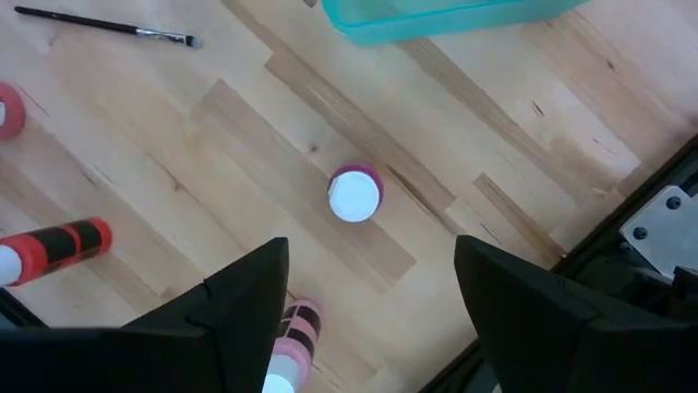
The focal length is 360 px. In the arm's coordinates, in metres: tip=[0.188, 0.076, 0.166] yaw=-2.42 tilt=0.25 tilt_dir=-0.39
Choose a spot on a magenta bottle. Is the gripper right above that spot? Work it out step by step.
Magenta bottle: pixel (353, 193)
Where the gripper would land: (385, 189)
Error right in the image ≈ -0.015 m
Error up in the image ≈ 0.010 m
Image right, in the arm's axes = (cos(yaw), sin(yaw)) = (cos(-2.42), sin(-2.42)) = (-0.751, -0.661)
Image up, in the arm's axes = (-sin(yaw), cos(yaw)) = (0.661, -0.751)
Move = error right * image right + error up * image up = -0.015 * (-0.751, -0.661) + 0.010 * (0.661, -0.751) = (0.018, 0.002) m
New position = tip + move = (0.188, 0.076) + (0.018, 0.002) = (0.206, 0.078) m
Length of the move = sqrt(0.018^2 + 0.002^2) = 0.018 m
Lined up (within 0.02 m)? 0.018 < 0.02, so yes
